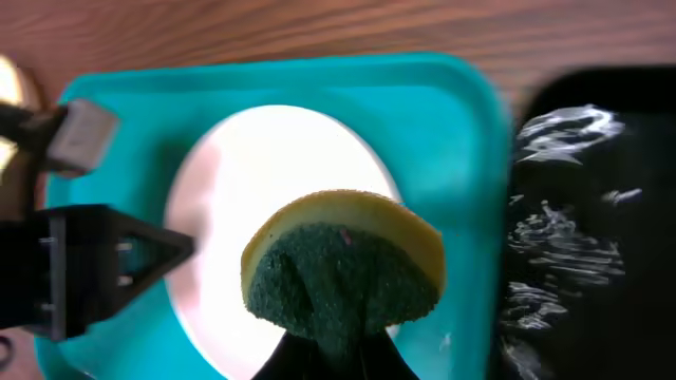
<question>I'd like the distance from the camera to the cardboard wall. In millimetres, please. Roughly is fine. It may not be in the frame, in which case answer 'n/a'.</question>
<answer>n/a</answer>
